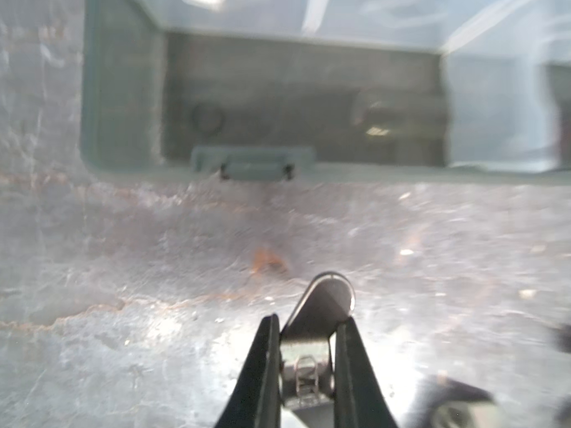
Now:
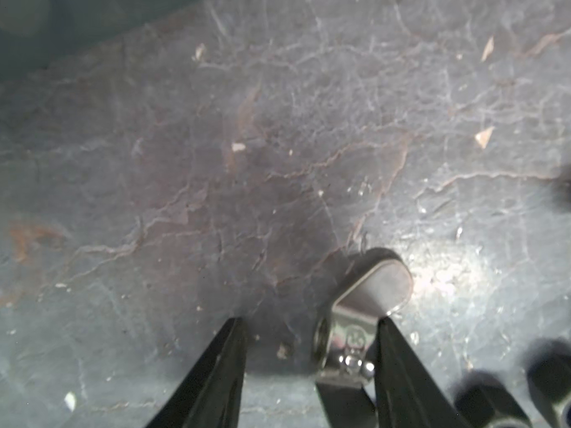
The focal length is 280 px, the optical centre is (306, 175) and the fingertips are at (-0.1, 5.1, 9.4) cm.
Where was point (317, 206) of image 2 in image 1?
[436, 301]
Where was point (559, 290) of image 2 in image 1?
[548, 399]
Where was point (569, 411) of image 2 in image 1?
out of view
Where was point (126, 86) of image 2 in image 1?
[362, 197]
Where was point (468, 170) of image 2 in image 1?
[517, 309]
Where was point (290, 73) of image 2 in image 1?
[445, 224]
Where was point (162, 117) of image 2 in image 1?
[373, 221]
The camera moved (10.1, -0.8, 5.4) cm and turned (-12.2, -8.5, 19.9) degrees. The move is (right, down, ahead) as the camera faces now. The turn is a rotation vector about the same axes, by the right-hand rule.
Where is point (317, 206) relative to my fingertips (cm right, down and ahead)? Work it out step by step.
In image 1: (436, 301)
Lens distortion: small
Corrected for the turn = (436, 301) rotated by (12.2, 8.5, -19.9) degrees = (508, 184)
Shift in x = 508 - 317 = 191 px
Pixels from centre = 508 - 306 = 202 px
Depth = (focal length × move right - pixels from centre × move ahead) / shift = (280 × 10.1 - 202 × 5.4) / 191 = (2828 - 1090.8) / 191 = 1737.2 / 191 = 9.1 cm
Right of the camera = (x - centre x) × depth / focal length = (317 - 306) × 9.1 / 280 = 0.4 cm
Down from the camera = (y - centre y) × depth / focal length = (206 - 175) × 9.1 / 280 = 1.0 cm
Offset = (right, down, depth) - fingertips = (0.4, 1.0, 9.1) - (-0.1, 5.1, 9.4) = (0.5, -4.1, -0.3) cm
Between the fingers? no
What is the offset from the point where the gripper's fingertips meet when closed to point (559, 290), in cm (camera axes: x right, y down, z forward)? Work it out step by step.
In image 1: (548, 399)
Lens distortion: small
Corrected for the turn = (548, 399) rotated by (12.2, 8.5, -19.9) degrees = (655, 241)
Shift in x = 655 - 559 = 96 px
Pixels from centre = 655 - 306 = 349 px
Depth = (focal length × move right - pixels from centre × move ahead) / shift = (280 × 10.1 - 349 × 5.4) / 96 = (2828 - 1884.6) / 96 = 943.4 / 96 = 9.8 cm
Right of the camera ≈ 8.9 cm
Down from the camera ≈ 3.8 cm
Offset = (right, down, depth) - fingertips = (8.9, 3.8, 9.8) - (-0.1, 5.1, 9.4) = (9.0, -1.3, 0.4) cm
Between the fingers? no
